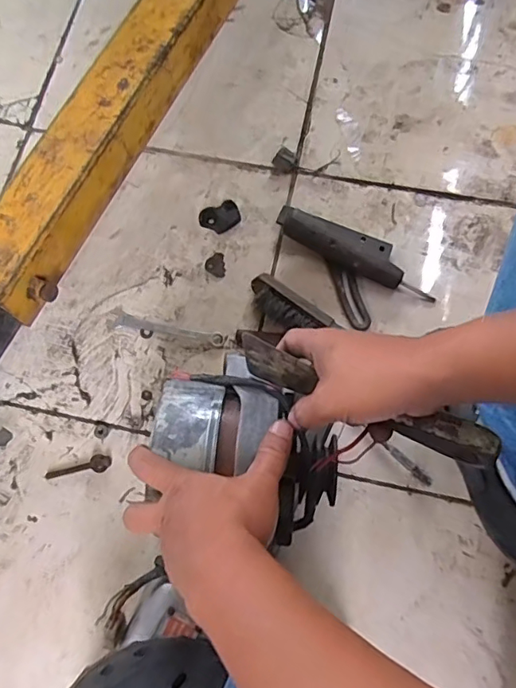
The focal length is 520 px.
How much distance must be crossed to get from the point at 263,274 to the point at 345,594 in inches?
15.43

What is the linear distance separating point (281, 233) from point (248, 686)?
543mm

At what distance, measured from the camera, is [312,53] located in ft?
2.609

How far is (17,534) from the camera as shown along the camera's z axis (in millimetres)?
606

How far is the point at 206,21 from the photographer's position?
2.118 ft

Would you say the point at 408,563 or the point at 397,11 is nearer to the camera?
the point at 408,563

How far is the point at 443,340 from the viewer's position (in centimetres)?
30.9

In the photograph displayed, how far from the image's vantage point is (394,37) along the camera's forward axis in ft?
2.607

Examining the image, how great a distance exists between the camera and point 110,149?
22.60 inches

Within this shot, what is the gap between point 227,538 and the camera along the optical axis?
302 mm

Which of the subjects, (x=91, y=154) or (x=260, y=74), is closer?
(x=91, y=154)

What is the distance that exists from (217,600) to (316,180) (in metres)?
0.604

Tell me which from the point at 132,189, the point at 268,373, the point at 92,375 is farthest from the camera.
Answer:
the point at 132,189

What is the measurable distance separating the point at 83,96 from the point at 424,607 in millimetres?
681

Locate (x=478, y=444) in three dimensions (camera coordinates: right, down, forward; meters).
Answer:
(0.146, 0.067, 0.345)

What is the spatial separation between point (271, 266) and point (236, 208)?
0.326ft

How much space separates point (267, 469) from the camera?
36.9 centimetres

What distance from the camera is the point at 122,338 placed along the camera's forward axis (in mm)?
673

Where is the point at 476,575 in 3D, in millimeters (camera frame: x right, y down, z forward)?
(246, 260, 583)

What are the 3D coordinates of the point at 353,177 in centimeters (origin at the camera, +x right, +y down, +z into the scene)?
(13.8, -23.9, 74.4)

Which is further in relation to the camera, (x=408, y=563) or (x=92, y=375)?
(x=92, y=375)

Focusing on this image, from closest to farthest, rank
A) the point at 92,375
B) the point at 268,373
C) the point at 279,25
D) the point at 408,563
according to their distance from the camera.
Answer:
1. the point at 268,373
2. the point at 408,563
3. the point at 92,375
4. the point at 279,25

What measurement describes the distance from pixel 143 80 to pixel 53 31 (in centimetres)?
34.4
